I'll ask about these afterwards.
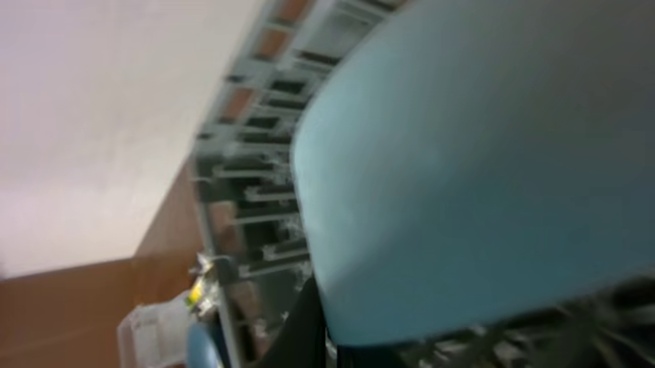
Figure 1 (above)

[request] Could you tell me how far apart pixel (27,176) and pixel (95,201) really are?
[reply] Approximately 17.7 centimetres.
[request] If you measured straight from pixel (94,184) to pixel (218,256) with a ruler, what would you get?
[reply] It's about 51.5 centimetres.
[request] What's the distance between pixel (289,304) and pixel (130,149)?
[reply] 46.1 centimetres
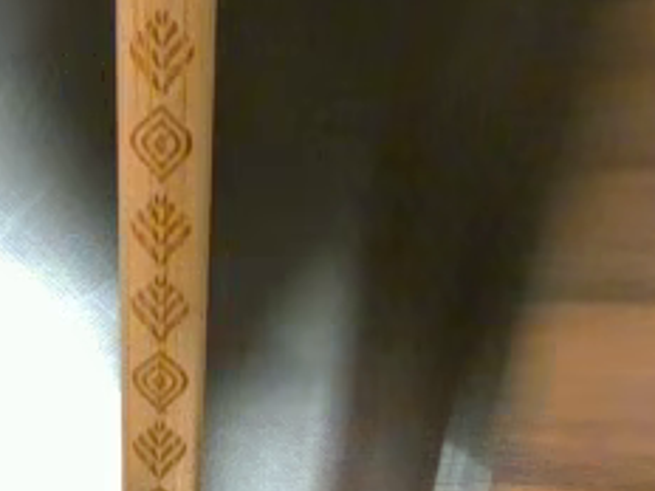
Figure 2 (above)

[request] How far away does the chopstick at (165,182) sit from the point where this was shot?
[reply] 7.0 centimetres.
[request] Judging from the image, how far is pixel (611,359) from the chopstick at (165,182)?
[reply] About 7.1 centimetres apart.
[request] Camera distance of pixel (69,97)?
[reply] That's 9.3 centimetres.
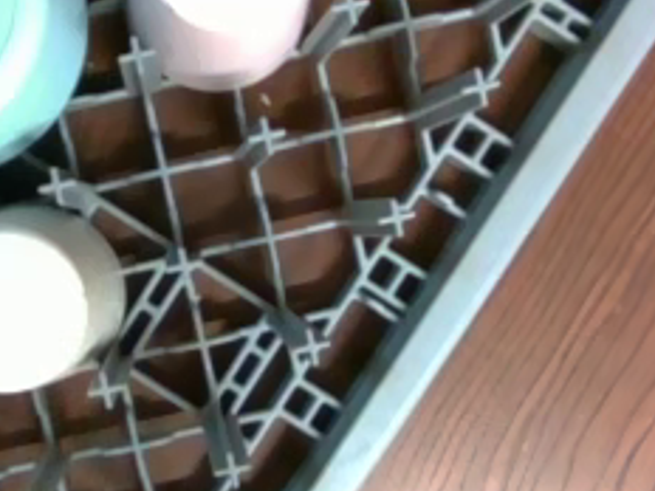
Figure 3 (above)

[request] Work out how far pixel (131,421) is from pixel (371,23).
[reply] 20.5 centimetres or so.
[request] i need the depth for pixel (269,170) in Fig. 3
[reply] I'd say 41.1 centimetres.
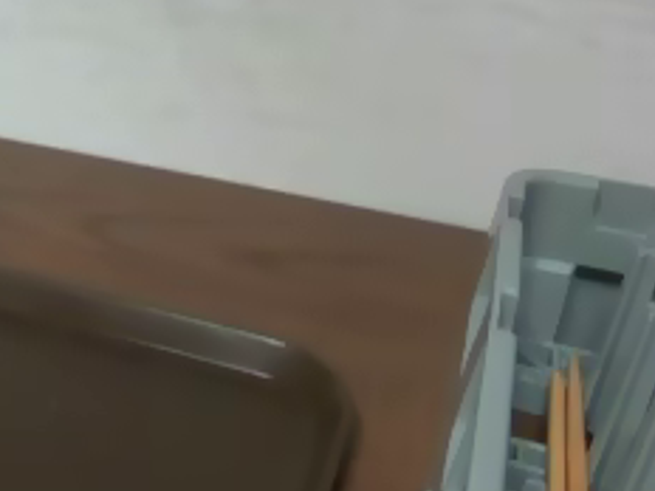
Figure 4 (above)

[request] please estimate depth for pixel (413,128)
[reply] The camera is 61.1 centimetres from pixel (413,128).
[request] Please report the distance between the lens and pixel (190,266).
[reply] 52.7 centimetres.
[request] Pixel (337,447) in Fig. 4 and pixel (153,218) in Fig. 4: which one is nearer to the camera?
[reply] Pixel (337,447) in Fig. 4, it seems.
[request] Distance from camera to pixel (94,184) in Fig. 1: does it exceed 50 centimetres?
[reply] Yes
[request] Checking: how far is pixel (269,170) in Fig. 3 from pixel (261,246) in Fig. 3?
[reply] About 3.4 centimetres apart.
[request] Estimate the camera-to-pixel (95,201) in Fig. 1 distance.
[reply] Roughly 76.9 centimetres.
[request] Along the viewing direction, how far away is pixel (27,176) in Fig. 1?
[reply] Looks like 60.1 centimetres.
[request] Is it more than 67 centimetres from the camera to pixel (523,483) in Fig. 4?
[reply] No
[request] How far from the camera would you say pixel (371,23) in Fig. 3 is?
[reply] Maybe 41.8 centimetres.
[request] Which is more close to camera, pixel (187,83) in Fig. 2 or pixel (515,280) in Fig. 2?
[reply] The closer one is pixel (187,83) in Fig. 2.
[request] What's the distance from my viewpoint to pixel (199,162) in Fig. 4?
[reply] Its depth is about 64.5 centimetres.
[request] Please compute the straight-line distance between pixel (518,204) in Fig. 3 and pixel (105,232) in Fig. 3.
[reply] Around 17.7 centimetres.
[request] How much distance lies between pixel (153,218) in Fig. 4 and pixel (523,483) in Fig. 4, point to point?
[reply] I get 29.6 centimetres.
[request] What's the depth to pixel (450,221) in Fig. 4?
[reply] Close to 63.3 centimetres.
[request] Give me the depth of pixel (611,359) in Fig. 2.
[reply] It's 12.0 centimetres away.
